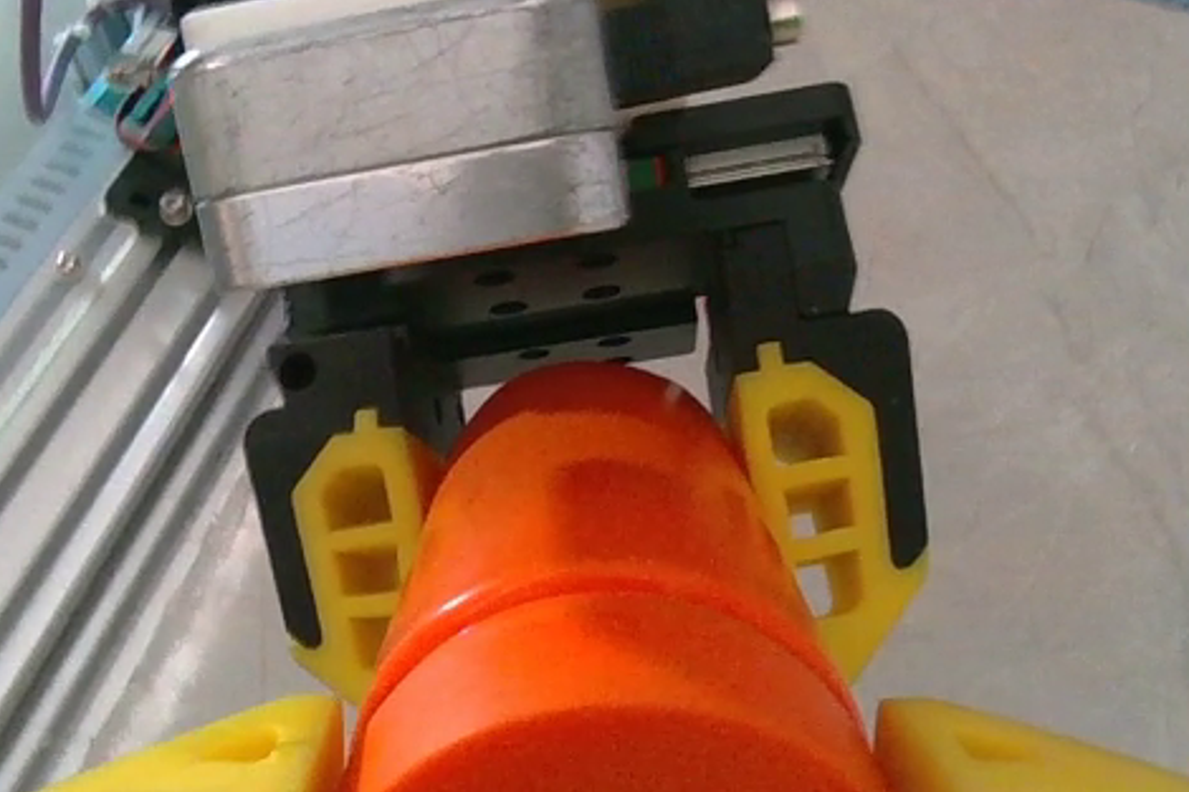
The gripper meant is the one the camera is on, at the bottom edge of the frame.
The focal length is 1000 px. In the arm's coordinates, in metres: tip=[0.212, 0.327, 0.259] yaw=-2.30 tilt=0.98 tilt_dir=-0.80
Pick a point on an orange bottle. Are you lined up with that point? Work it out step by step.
Orange bottle: pixel (616, 780)
Where the gripper would land, going straight down: (542, 755)
Error right in the picture ≈ 0.003 m
Error up in the picture ≈ -0.006 m
Picture right, in the arm's axes = (cos(yaw), sin(yaw)) = (cos(-2.30), sin(-2.30)) = (-0.666, -0.746)
Picture up, in the arm's axes = (-sin(yaw), cos(yaw)) = (0.746, -0.666)
Move = error right * picture right + error up * picture up = 0.003 * (-0.666, -0.746) + (-0.006) * (0.746, -0.666) = (-0.006, 0.002) m
Target = tip + move = (0.212, 0.327) + (-0.006, 0.002) = (0.206, 0.329) m
Distance to move = sqrt((-0.006)^2 + 0.002^2) = 0.006 m
Lined up (within 0.02 m)? 0.006 < 0.02, so yes
